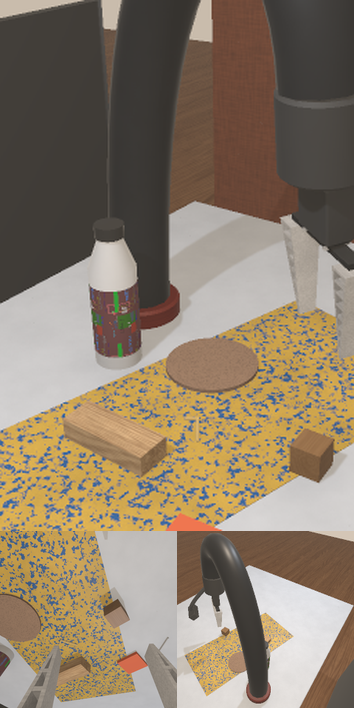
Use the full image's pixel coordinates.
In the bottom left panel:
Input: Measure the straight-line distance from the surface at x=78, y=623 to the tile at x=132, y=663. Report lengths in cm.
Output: 14.6 cm.
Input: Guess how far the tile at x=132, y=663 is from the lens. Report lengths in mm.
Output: 262 mm.
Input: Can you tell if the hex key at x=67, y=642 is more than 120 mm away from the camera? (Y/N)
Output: Y.
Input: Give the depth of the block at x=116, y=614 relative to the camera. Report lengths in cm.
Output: 17.9 cm.
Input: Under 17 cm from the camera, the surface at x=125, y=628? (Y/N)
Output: N.
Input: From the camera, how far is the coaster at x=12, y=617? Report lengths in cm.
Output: 22.1 cm.
